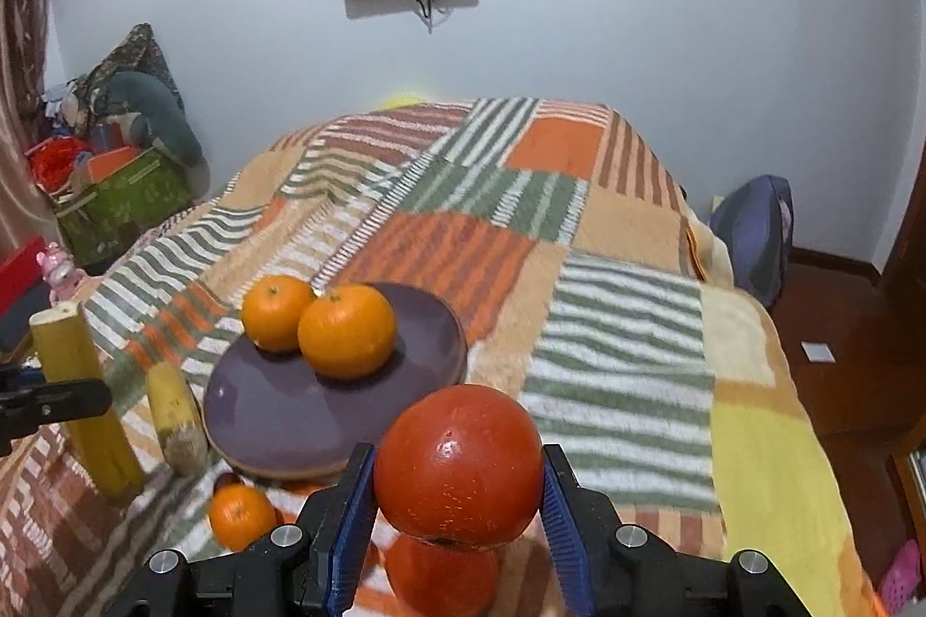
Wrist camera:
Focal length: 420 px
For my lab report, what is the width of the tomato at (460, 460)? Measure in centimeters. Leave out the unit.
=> 4.2
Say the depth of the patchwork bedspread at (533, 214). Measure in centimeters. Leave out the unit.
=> 43.1
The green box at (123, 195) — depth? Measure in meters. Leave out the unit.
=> 1.085
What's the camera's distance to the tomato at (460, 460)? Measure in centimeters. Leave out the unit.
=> 9.2
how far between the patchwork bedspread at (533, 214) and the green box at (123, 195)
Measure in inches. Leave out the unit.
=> 58.6
